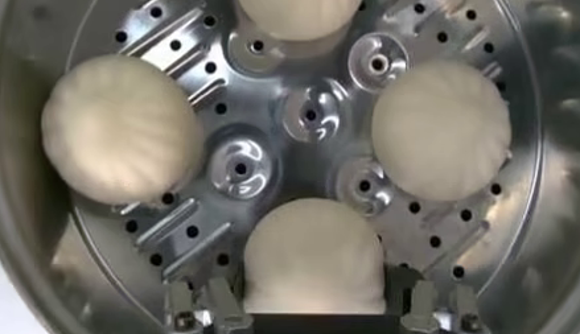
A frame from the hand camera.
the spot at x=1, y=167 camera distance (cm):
18.2
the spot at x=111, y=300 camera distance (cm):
22.0
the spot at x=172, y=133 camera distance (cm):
21.8
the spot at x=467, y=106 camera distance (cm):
20.7
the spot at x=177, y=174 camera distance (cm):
22.7
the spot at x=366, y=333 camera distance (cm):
15.4
